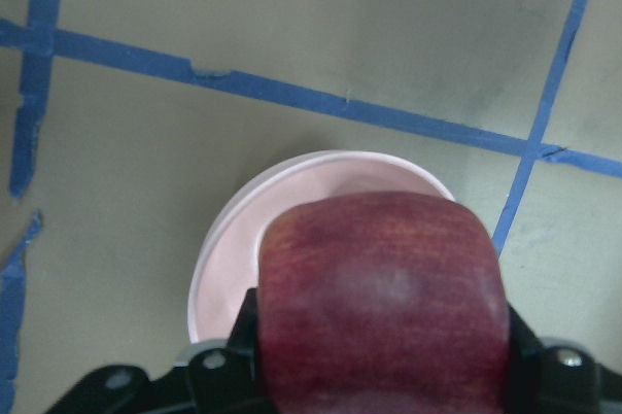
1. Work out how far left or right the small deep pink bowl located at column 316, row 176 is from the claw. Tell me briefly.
It comes to 21 mm left.
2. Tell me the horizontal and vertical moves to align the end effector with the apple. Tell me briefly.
I'd say 1 mm right and 18 mm up.
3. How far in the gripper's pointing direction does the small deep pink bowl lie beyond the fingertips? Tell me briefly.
Around 42 mm forward.
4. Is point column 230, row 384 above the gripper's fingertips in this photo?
No.
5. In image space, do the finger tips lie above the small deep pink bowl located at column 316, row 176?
No.
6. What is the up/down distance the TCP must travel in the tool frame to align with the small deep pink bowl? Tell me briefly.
Approximately 39 mm up.
